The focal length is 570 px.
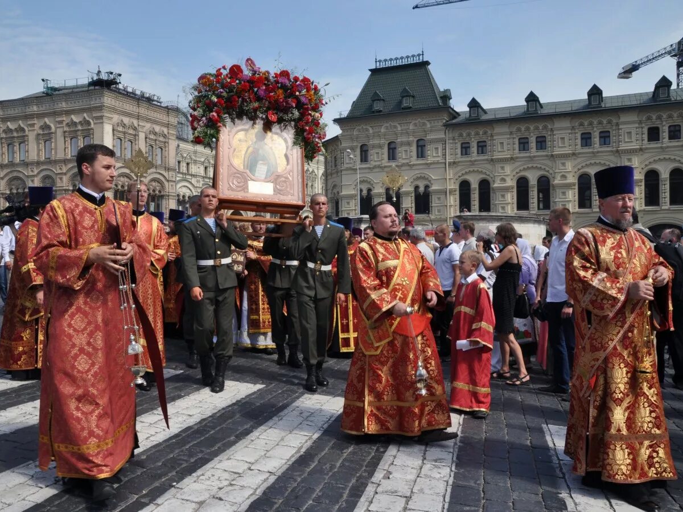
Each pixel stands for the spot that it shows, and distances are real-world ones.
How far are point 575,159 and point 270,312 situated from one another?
44.4 m

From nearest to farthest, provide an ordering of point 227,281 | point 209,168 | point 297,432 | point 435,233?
point 297,432
point 227,281
point 435,233
point 209,168

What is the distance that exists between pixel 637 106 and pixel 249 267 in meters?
44.9

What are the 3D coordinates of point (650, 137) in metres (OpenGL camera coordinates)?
(24.52, 9.42, -44.96)

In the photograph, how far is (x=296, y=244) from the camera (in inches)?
283

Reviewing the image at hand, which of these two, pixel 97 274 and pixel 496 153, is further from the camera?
pixel 496 153

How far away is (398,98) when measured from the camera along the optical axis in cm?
5241

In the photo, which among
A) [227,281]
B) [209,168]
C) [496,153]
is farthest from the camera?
[209,168]

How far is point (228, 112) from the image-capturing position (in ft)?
20.7

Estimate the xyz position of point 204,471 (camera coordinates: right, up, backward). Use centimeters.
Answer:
(-99, -156, -409)

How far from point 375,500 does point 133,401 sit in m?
1.80

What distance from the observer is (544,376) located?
7675 mm

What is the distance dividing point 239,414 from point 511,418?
267 cm

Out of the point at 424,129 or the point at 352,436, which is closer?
the point at 352,436

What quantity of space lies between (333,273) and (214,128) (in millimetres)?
3489

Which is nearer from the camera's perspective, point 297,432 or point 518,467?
point 518,467

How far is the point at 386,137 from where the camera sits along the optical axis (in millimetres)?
51222

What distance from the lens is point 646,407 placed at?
3756 mm

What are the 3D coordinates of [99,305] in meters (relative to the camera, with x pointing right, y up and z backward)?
(-1.60, -0.33, -3.75)

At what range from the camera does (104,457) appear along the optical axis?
359 centimetres

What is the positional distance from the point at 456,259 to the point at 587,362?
4.74m

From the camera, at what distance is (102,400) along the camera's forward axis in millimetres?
3643

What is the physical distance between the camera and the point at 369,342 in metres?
4.79
